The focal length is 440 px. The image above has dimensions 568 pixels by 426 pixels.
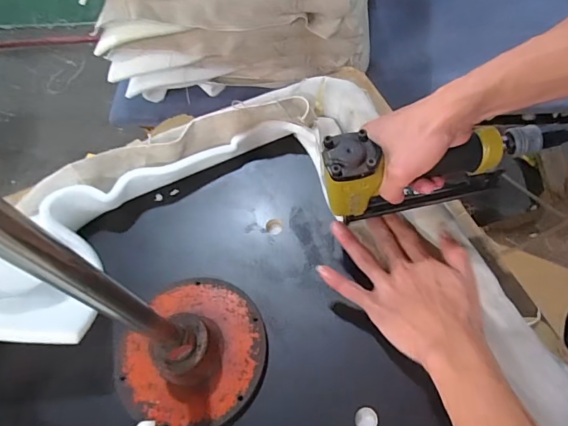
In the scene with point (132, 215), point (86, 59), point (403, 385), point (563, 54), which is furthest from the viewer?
point (86, 59)

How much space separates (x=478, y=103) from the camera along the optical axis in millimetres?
341

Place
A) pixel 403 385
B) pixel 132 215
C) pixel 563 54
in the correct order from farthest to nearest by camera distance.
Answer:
1. pixel 132 215
2. pixel 403 385
3. pixel 563 54

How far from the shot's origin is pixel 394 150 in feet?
1.24

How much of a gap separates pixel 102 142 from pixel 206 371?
1966 millimetres

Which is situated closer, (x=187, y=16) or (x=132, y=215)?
(x=132, y=215)

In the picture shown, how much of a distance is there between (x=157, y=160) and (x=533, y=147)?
16.28 inches

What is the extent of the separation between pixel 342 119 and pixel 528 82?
10.40 inches

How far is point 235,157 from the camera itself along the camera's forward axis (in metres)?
0.56

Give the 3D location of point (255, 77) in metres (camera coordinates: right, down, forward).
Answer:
(-0.065, -0.314, 1.007)

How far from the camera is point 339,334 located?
1.473 feet

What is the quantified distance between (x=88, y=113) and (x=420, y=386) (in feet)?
7.17

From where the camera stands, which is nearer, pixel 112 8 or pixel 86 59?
pixel 112 8

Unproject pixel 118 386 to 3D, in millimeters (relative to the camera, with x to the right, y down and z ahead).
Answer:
(-157, 165, 448)

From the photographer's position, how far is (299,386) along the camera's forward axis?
17.02 inches

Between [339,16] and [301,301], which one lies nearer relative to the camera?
[301,301]

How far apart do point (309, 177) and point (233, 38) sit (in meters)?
0.43

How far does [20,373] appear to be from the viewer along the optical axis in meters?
0.46

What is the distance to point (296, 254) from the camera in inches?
19.43

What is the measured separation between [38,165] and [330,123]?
1996mm

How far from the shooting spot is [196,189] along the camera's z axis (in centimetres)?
55.1

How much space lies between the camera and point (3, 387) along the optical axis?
18.01 inches

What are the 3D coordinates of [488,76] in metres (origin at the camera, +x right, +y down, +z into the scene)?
(0.165, -0.110, 0.336)
